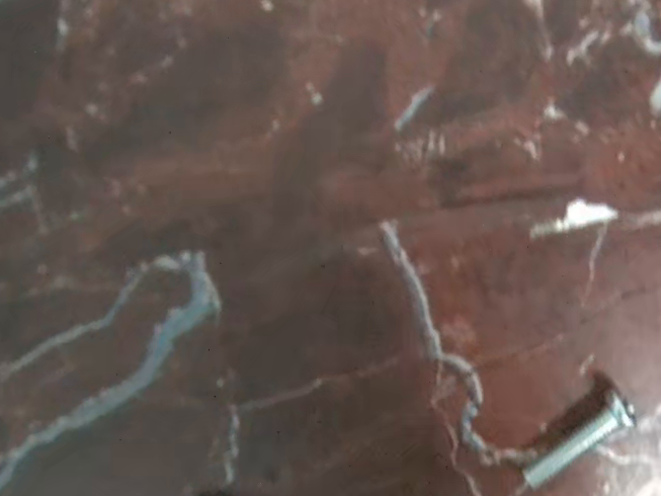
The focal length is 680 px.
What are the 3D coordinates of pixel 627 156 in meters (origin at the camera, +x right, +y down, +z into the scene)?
(0.049, -0.015, 0.109)

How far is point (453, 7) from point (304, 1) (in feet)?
0.08

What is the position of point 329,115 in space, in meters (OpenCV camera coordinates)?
(0.001, -0.019, 0.119)

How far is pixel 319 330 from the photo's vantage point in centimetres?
12.3

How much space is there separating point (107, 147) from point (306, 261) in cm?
3.4

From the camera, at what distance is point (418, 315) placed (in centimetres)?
11.9

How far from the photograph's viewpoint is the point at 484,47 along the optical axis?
11.3 centimetres

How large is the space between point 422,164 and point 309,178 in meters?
0.02

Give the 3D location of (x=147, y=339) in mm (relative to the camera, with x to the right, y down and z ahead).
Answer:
(-29, 16, 129)

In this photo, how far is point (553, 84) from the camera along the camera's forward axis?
0.11 metres

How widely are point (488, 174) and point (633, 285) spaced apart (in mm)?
31

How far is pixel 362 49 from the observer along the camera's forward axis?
0.385ft

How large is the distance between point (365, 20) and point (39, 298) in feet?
0.23

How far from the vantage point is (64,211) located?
0.424 feet

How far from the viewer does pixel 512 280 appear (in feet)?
0.38

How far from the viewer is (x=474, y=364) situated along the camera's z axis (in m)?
0.12

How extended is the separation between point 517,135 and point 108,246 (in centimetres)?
6.9

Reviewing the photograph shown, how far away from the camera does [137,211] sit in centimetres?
12.7
